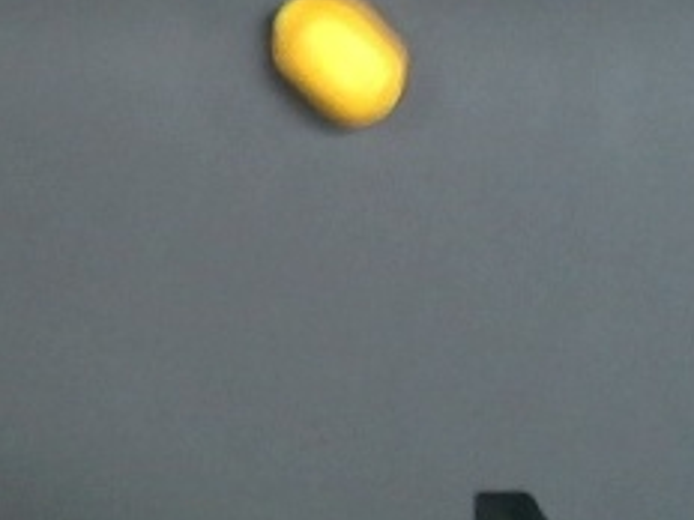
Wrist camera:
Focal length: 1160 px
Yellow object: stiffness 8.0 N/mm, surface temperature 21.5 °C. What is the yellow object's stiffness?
8.0 N/mm
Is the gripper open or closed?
It's not possible to tell, as only a small dark part that may be the gripper is visible.
Would the yellow lemon located at <339, 58> make it through a 30 mm-wide passage? Reply YES or NO.
NO
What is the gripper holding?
The gripper doesn't appear to be holding anything.
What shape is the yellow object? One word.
Oval
